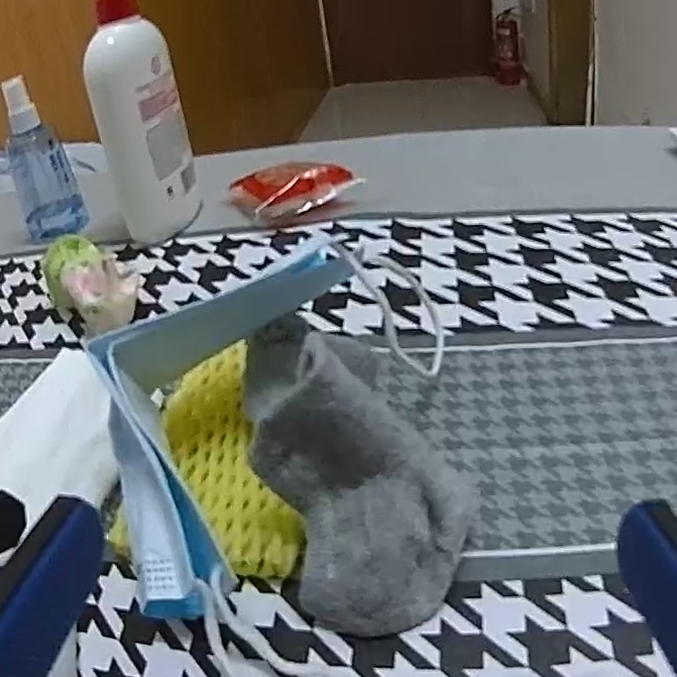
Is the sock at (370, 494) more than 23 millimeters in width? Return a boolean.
true
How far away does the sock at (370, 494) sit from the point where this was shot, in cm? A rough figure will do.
The z-distance from the camera to the sock at (370, 494) is 16 centimeters.
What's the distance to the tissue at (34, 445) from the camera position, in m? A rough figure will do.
The estimated depth of the tissue at (34, 445) from the camera is 0.22 meters.
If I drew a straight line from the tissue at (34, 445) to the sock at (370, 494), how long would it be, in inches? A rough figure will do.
The real-world distance between the tissue at (34, 445) and the sock at (370, 494) is approximately 5 inches.
